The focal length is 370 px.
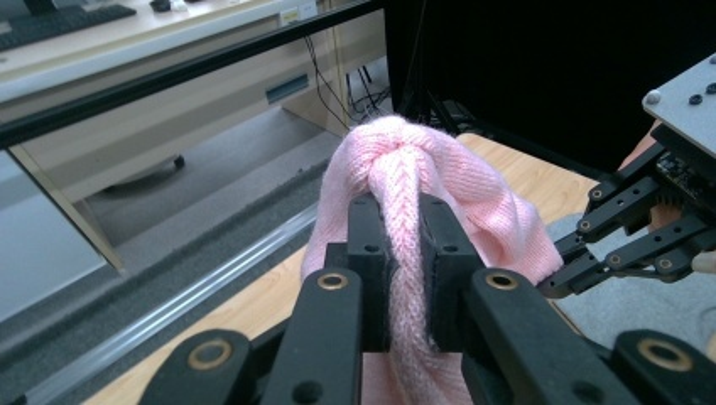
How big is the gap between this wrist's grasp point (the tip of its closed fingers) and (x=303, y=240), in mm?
1302

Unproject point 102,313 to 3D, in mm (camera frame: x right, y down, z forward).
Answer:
(-862, 371, 1221)

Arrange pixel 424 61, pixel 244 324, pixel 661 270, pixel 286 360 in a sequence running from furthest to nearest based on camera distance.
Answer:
pixel 424 61 → pixel 244 324 → pixel 661 270 → pixel 286 360

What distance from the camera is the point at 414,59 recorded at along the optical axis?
4.863 ft

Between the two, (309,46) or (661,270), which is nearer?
(661,270)

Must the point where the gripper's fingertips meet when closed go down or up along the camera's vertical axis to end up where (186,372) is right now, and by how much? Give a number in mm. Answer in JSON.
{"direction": "down", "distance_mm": 16}

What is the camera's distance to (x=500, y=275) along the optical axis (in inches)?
2.80

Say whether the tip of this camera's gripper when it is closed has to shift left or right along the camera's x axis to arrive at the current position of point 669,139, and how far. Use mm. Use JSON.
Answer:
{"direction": "right", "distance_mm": 143}

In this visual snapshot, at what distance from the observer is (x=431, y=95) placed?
162.3 cm

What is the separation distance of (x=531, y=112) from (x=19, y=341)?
1.953m

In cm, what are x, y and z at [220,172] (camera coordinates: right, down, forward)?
(-66.0, -14.2, 174.6)

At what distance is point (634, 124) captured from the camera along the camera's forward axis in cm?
117.1

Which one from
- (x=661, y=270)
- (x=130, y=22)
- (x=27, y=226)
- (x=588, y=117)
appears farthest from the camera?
(x=588, y=117)

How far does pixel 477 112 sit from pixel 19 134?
153.5cm

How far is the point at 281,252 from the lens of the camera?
1354mm

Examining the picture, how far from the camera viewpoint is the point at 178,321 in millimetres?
1172

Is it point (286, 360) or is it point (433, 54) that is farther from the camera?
point (433, 54)

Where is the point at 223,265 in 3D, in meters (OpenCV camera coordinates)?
(-0.483, 0.226, 1.311)

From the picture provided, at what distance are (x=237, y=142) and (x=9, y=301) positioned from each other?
3.620ft

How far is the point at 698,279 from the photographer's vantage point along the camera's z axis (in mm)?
477

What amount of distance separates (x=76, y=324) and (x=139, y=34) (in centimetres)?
95.0

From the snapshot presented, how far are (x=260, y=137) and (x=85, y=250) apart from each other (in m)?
0.970

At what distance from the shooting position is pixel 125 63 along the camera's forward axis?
1069 mm

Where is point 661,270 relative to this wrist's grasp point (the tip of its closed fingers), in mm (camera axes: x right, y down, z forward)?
(154, 29, 82)

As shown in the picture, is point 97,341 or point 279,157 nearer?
point 97,341

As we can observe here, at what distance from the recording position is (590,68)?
1173 millimetres

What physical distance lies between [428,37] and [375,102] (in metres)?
0.691
